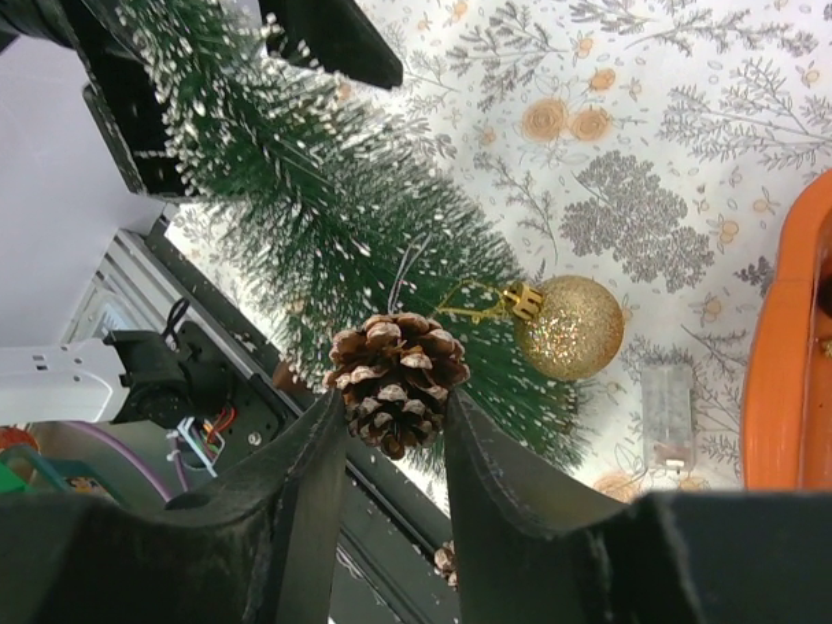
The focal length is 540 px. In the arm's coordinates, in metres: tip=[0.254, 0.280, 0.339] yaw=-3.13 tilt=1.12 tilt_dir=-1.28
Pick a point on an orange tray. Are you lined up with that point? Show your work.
Orange tray: pixel (787, 388)
Going straight down, the gripper lands at: (392, 403)
Error right in the picture ≈ 0.115 m
Error up in the picture ≈ 0.013 m
Picture right, in the arm's axes = (cos(yaw), sin(yaw)) = (cos(-3.13), sin(-3.13)) = (-1.000, -0.012)
Picture up, in the arm's axes = (-sin(yaw), cos(yaw)) = (0.012, -1.000)
Move = error right × picture right + error up × picture up = 0.115 × (-1.000, -0.012) + 0.013 × (0.012, -1.000) = (-0.115, -0.014) m
Target = tip + move = (0.254, 0.280) + (-0.115, -0.014) = (0.139, 0.266) m
Length of the move = √((-0.115)² + (-0.014)²) = 0.116 m
Lined up (within 0.02 m)? 0.116 ≥ 0.02, so no
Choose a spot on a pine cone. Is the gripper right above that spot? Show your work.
Pine cone: pixel (400, 365)
Going straight down, the gripper lands at: (392, 403)
Error right in the picture ≈ 0.009 m
Error up in the picture ≈ 0.009 m
Picture right, in the arm's axes = (cos(yaw), sin(yaw)) = (cos(-3.13), sin(-3.13)) = (-1.000, -0.012)
Picture up, in the arm's axes = (-sin(yaw), cos(yaw)) = (0.012, -1.000)
Move = error right × picture right + error up × picture up = 0.009 × (-1.000, -0.012) + 0.009 × (0.012, -1.000) = (-0.009, -0.009) m
Target = tip + move = (0.254, 0.280) + (-0.009, -0.009) = (0.245, 0.271) m
Length of the move = √((-0.009)² + (-0.009)²) = 0.013 m
Lined up (within 0.02 m)? 0.013 < 0.02, so yes
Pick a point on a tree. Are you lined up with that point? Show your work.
Tree: pixel (318, 187)
Going straight down, the gripper lands at: (392, 403)
Error right in the picture ≈ -0.016 m
Error up in the picture ≈ 0.062 m
Picture right, in the arm's axes = (cos(yaw), sin(yaw)) = (cos(-3.13), sin(-3.13)) = (-1.000, -0.012)
Picture up, in the arm's axes = (-sin(yaw), cos(yaw)) = (0.012, -1.000)
Move = error right × picture right + error up × picture up = -0.016 × (-1.000, -0.012) + 0.062 × (0.012, -1.000) = (0.017, -0.062) m
Target = tip + move = (0.254, 0.280) + (0.017, -0.062) = (0.271, 0.218) m
Length of the move = √(0.017² + (-0.062)²) = 0.064 m
Lined up (within 0.02 m)? 0.064 ≥ 0.02, so no
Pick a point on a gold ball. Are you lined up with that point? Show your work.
Gold ball: pixel (572, 340)
Going straight down, the gripper lands at: (392, 403)
Error right in the picture ≈ 0.038 m
Error up in the picture ≈ 0.023 m
Picture right, in the arm's axes = (cos(yaw), sin(yaw)) = (cos(-3.13), sin(-3.13)) = (-1.000, -0.012)
Picture up, in the arm's axes = (-sin(yaw), cos(yaw)) = (0.012, -1.000)
Move = error right × picture right + error up × picture up = 0.038 × (-1.000, -0.012) + 0.023 × (0.012, -1.000) = (-0.038, -0.023) m
Target = tip + move = (0.254, 0.280) + (-0.038, -0.023) = (0.216, 0.257) m
Length of the move = √((-0.038)² + (-0.023)²) = 0.044 m
Lined up (within 0.02 m)? 0.044 ≥ 0.02, so no
